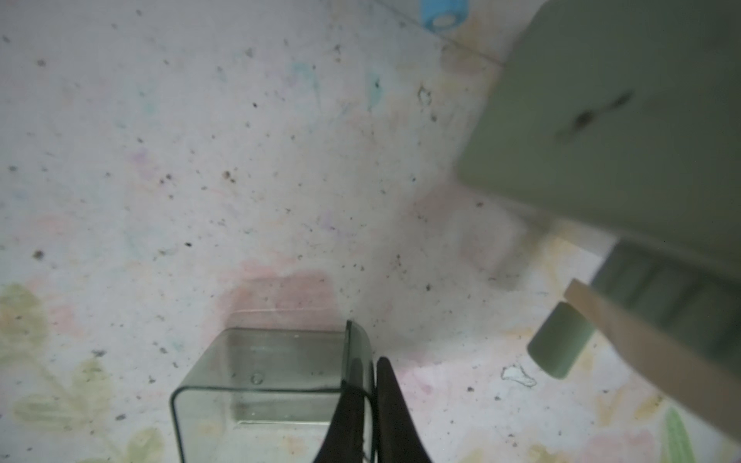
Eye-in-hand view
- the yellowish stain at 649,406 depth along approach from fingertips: 1.5 centimetres.
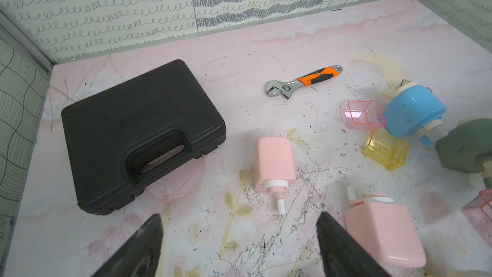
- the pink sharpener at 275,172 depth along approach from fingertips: 14.4 centimetres.
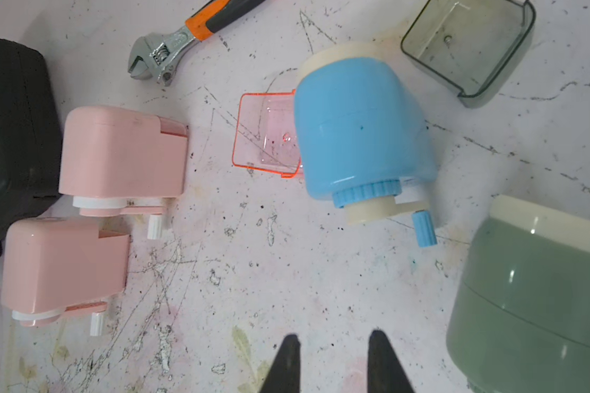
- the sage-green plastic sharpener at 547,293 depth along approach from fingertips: 2.6 centimetres.
